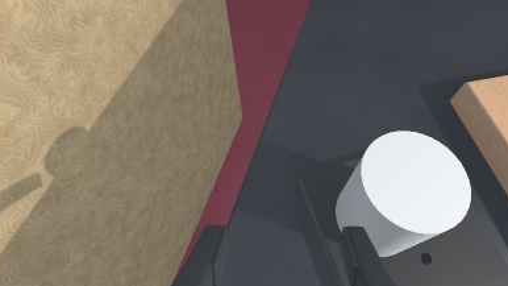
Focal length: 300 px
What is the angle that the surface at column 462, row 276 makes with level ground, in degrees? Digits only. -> 0
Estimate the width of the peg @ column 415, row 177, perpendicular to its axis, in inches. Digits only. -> 1.8
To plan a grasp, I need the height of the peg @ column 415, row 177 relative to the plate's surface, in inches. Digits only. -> 2.3
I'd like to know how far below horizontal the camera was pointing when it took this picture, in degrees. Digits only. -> 62
